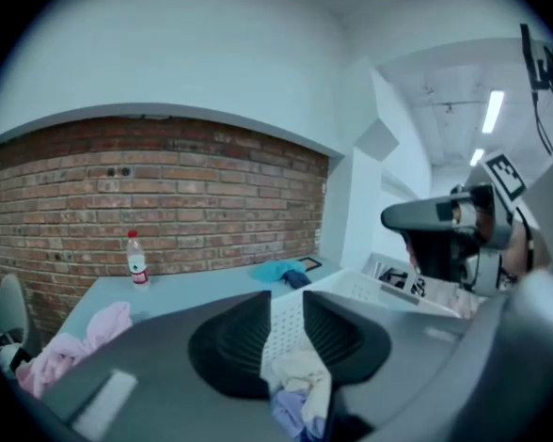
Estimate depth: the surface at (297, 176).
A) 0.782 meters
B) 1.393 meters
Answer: A
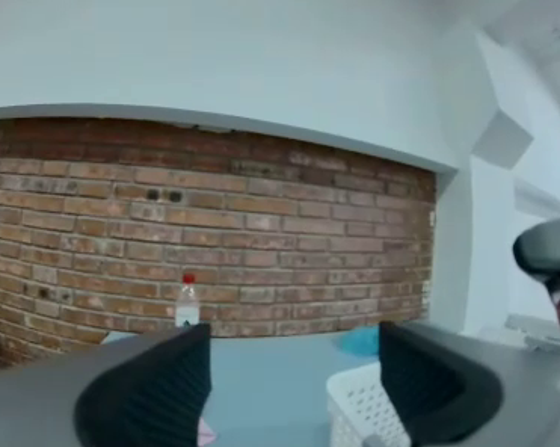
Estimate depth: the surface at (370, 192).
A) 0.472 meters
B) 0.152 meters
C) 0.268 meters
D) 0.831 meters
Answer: D
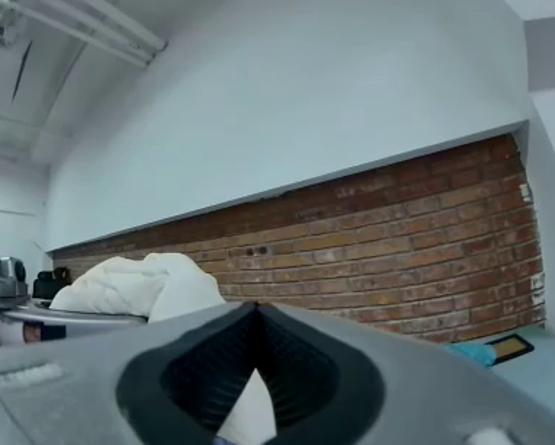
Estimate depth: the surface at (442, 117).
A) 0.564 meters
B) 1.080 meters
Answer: A
